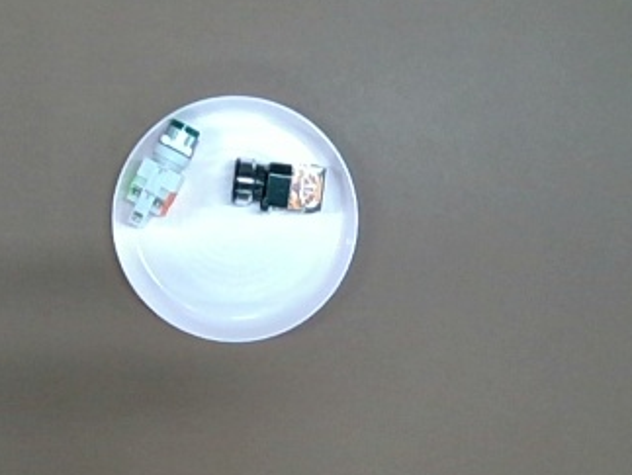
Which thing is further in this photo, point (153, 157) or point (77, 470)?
point (77, 470)

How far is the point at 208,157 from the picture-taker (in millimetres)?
578

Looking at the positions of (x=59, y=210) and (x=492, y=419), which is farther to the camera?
(x=492, y=419)

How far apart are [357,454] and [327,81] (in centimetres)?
29.6

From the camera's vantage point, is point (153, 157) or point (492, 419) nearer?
point (153, 157)

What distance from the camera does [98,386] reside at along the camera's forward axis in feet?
1.931

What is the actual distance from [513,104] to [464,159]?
5.5 centimetres

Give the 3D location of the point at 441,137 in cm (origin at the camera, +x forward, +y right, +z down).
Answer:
(59.5, 9.4, -7.6)

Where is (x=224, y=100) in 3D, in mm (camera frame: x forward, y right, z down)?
(569, -70, -102)

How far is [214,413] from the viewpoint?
0.598 meters

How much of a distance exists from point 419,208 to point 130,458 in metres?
0.305

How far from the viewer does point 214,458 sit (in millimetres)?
601

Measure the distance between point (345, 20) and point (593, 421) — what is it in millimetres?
373

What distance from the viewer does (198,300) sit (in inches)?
23.03

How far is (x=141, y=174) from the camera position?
540 mm

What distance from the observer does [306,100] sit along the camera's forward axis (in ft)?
1.919

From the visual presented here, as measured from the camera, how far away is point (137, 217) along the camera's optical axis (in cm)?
55.6

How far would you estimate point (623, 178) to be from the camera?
0.609 meters

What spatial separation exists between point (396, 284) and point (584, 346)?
0.519ft

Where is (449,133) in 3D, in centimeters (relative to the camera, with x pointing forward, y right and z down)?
(59.5, 10.0, -7.9)

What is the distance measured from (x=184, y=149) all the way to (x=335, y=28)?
5.82 inches
